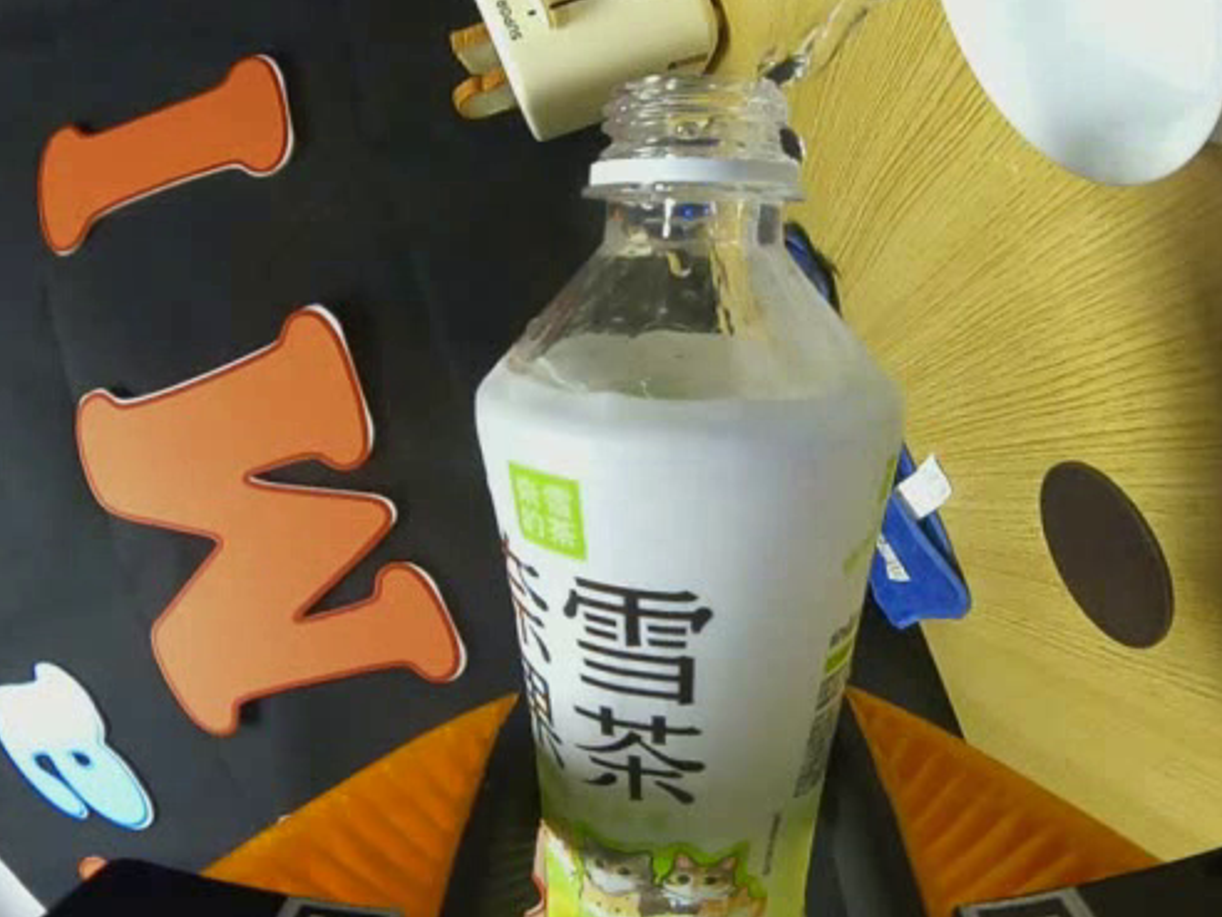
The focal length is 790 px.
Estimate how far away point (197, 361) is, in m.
0.618
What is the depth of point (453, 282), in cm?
70.9
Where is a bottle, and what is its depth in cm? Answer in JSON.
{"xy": [684, 401], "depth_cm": 8.4}
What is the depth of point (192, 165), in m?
0.627
